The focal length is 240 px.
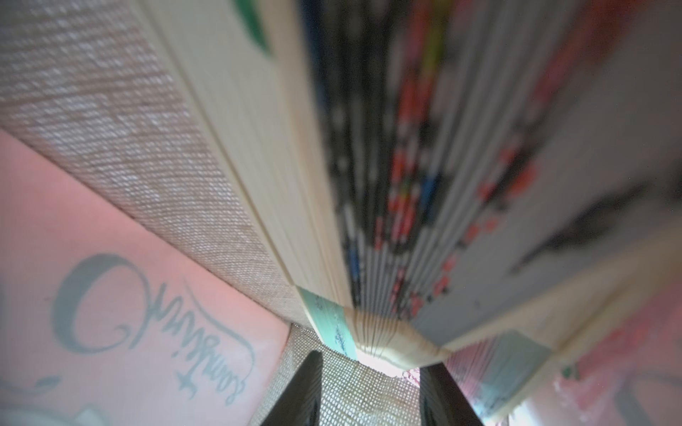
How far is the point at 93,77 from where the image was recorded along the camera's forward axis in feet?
0.197

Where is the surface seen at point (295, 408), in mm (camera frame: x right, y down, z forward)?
(-13, 47, 62)

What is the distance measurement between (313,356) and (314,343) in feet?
0.507

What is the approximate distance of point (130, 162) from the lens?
3.11 inches

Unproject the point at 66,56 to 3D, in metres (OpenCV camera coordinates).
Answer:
(-0.068, -0.036, 0.058)

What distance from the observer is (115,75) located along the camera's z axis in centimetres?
5.8

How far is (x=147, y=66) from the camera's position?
0.056 metres

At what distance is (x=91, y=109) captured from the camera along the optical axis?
67 millimetres

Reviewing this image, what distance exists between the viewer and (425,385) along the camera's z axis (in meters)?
0.080

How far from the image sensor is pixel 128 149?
7.5 cm

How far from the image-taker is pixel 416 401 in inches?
7.40

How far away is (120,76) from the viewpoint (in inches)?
2.29

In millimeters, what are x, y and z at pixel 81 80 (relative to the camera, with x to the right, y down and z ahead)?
(-68, -33, 61)
